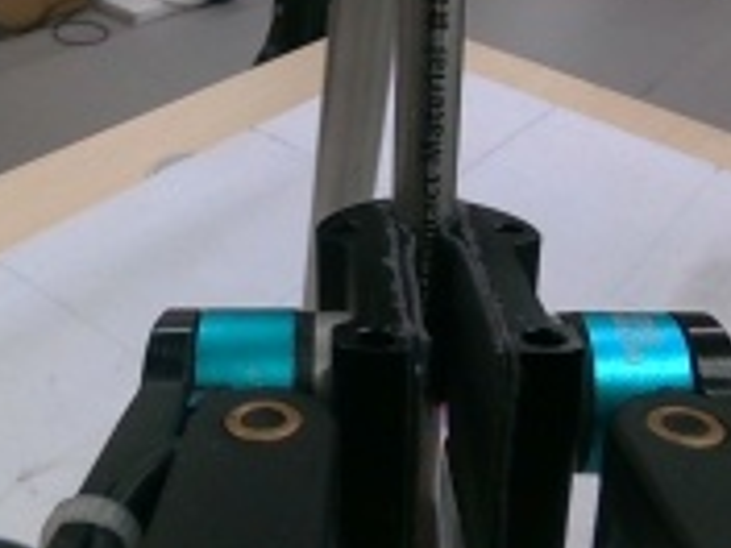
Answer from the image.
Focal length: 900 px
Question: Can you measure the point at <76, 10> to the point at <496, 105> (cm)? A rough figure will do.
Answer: Somewhere around 193 cm.

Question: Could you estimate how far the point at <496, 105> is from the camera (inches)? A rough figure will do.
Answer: Roughly 26 in from the viewpoint.

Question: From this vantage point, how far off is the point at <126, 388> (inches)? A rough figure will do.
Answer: Its depth is about 15 in.

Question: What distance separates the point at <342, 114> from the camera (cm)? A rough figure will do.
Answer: It's roughly 24 cm from the lens.

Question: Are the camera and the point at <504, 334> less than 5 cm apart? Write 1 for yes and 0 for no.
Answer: 0

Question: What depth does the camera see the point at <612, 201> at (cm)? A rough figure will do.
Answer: It's about 57 cm away.

